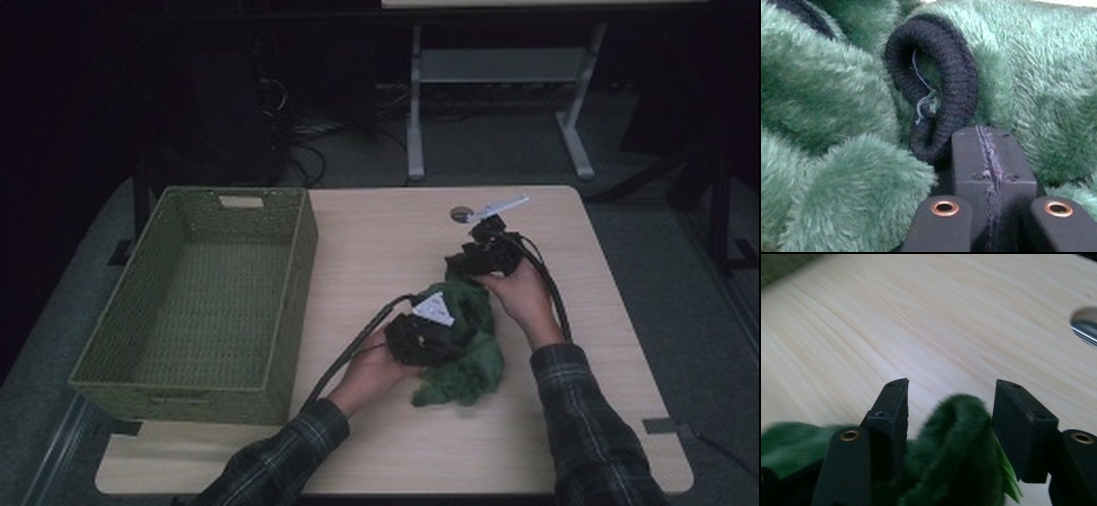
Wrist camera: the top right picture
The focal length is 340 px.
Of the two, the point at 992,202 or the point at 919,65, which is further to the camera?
the point at 919,65

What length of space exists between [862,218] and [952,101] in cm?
4.0

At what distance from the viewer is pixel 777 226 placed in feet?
0.267

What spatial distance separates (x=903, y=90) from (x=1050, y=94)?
0.051 meters

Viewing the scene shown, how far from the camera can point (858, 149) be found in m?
0.091

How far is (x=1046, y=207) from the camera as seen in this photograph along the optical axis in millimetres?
70

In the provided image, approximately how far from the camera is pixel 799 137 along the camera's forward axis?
89 millimetres

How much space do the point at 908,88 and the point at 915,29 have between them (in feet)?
0.066

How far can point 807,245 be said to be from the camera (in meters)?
0.079

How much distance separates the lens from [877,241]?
3.21 inches

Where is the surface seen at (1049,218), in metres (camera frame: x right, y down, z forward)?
(0.024, 0.018, 0.066)

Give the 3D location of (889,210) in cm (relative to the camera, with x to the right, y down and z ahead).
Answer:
(-1.0, 2.1, 8.5)

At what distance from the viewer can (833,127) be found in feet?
0.303

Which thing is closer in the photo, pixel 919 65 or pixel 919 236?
pixel 919 236

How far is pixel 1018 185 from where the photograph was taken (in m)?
0.077

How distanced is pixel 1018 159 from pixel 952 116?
0.077 feet

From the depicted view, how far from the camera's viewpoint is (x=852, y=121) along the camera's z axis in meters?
0.093

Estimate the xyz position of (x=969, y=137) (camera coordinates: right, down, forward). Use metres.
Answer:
(0.012, 0.003, 0.096)

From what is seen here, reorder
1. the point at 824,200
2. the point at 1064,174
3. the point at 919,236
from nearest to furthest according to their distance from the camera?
the point at 919,236
the point at 824,200
the point at 1064,174

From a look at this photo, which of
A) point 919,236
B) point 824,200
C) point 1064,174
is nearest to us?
point 919,236

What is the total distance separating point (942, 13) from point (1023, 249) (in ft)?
0.221
